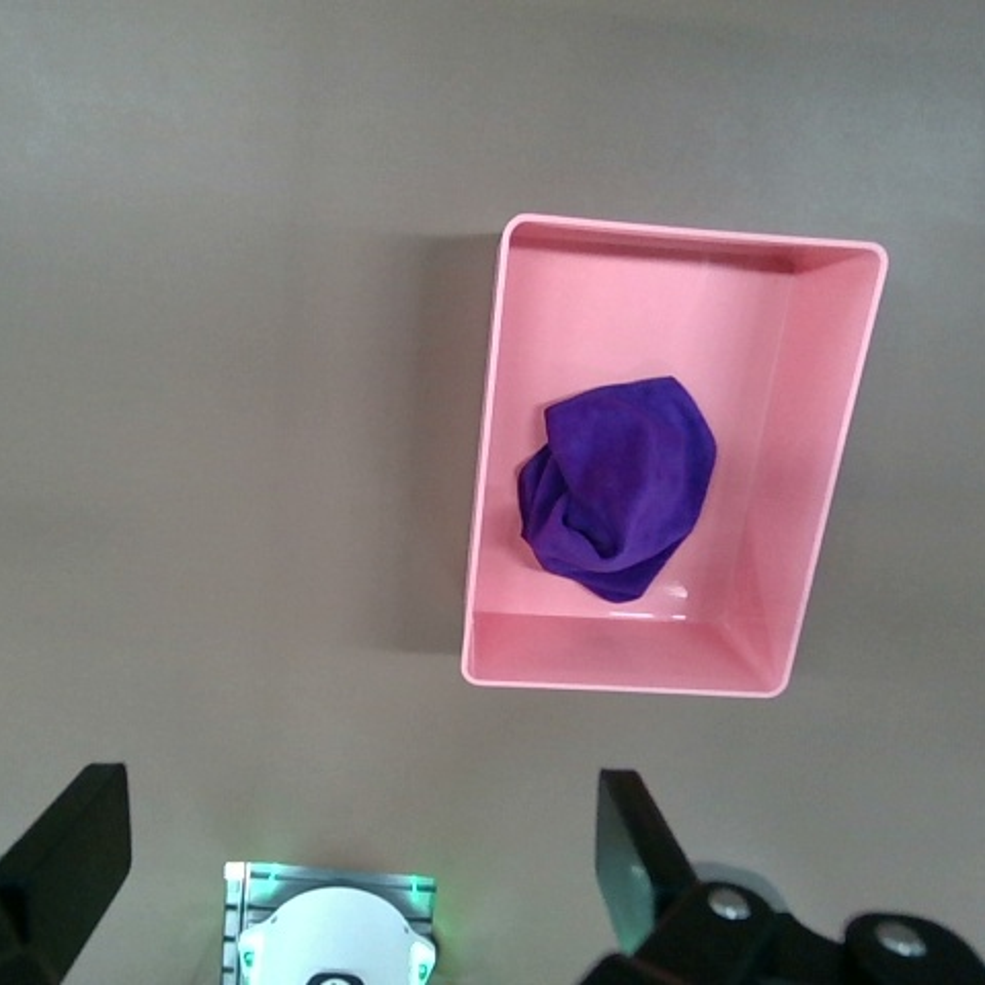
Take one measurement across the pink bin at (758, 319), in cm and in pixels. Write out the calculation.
Physical size ~ 24.8 cm
Edges: (481, 447), (834, 477)
Size in the image = sqrt((834 - 481)**2 + (477 - 447)**2) = 354 px
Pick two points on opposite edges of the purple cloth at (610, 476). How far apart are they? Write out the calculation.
Physical size ~ 13.2 cm
Edges: (543, 449), (698, 513)
Size in the image = sqrt((698 - 543)**2 + (513 - 449)**2) = 168 px
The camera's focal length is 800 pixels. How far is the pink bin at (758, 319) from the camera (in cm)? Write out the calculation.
Depth = focal length * physical size / size in the image = 800 * 24.8 / 354 = 56.0 cm
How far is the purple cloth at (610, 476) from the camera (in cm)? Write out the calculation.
Depth = focal length * physical size / size in the image = 800 * 13.2 / 168 = 62.9 cm
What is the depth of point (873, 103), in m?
0.55
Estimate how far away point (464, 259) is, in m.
0.57
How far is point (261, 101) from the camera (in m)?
0.54
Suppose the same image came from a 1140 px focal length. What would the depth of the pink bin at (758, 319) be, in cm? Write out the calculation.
Depth = focal length * physical size / size in the image = 1140 * 24.8 / 354 = 79.9 cm
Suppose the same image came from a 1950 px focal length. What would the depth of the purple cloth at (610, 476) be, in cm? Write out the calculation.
Depth = focal length * physical size / size in the image = 1950 * 13.2 / 168 = 153.2 cm
